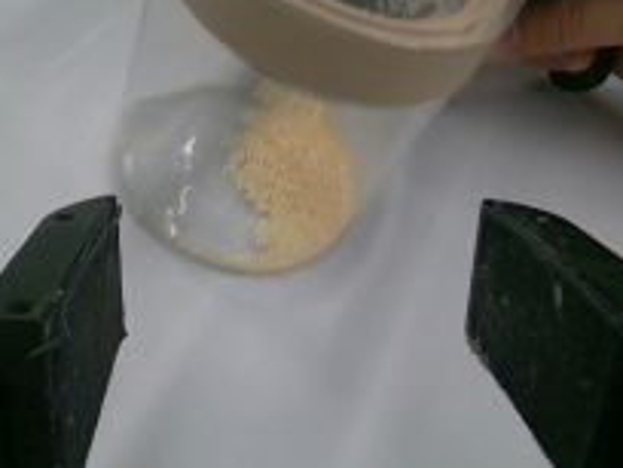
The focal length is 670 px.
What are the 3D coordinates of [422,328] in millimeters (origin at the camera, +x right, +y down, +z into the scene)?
(34, 30, 212)

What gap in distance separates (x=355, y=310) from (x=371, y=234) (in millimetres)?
31

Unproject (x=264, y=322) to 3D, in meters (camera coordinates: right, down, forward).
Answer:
(-0.014, 0.026, 0.191)

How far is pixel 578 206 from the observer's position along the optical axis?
0.272m

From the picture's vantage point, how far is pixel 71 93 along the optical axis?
8.17 inches

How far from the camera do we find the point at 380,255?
221 millimetres

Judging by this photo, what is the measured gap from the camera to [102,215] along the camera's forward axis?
0.094m

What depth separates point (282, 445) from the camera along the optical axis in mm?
174

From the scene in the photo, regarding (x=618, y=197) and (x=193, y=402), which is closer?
(x=193, y=402)

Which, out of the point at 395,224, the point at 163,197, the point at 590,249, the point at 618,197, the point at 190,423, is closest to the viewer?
the point at 590,249

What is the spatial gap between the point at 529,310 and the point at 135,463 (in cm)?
10.6

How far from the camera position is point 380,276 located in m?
0.216

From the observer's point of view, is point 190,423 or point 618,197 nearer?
point 190,423

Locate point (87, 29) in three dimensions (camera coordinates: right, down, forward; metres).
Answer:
(-0.079, -0.072, 0.225)

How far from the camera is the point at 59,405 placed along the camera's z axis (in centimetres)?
7.1

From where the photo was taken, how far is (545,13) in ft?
0.728

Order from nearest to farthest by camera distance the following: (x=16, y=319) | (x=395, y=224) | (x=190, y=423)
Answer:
(x=16, y=319) → (x=190, y=423) → (x=395, y=224)

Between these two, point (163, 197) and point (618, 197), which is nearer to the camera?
point (163, 197)

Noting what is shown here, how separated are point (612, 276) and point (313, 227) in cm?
11.9

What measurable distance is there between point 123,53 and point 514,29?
5.19 inches

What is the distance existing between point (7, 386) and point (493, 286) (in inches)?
2.79

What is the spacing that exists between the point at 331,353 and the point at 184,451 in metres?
0.053

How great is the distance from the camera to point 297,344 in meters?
0.192
